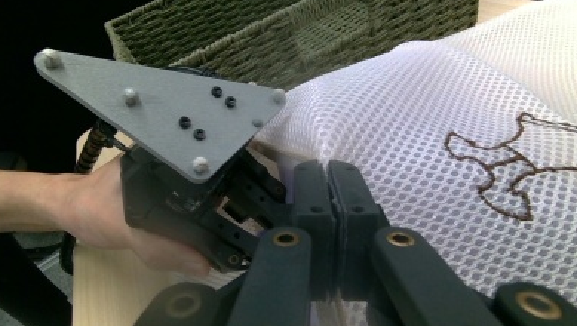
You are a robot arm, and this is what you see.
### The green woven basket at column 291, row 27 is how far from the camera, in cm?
28.0 centimeters.

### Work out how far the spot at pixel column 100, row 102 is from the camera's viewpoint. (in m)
0.113 meters.

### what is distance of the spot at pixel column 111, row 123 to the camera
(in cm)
11.5 centimeters.

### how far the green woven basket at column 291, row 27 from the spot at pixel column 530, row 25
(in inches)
8.8 inches.

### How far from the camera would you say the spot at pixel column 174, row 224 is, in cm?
16.3 centimeters.

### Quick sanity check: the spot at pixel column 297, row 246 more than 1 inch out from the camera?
Yes.

